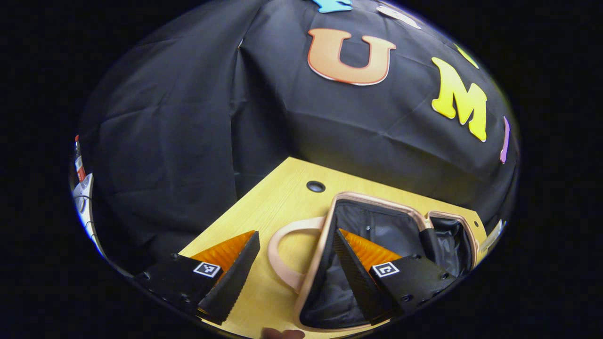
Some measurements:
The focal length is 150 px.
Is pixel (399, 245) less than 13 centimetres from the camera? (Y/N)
N

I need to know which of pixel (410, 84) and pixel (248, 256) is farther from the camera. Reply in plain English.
Checking pixel (410, 84) against pixel (248, 256), the farther from the camera turns out to be pixel (410, 84).

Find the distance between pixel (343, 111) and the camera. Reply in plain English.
The photo places pixel (343, 111) at a depth of 41.9 centimetres.

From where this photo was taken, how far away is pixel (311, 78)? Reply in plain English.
By my estimate, pixel (311, 78) is 39.6 centimetres from the camera.

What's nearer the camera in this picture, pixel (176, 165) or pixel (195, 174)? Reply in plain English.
In the comparison between pixel (176, 165) and pixel (195, 174), the closer to the camera is pixel (176, 165).

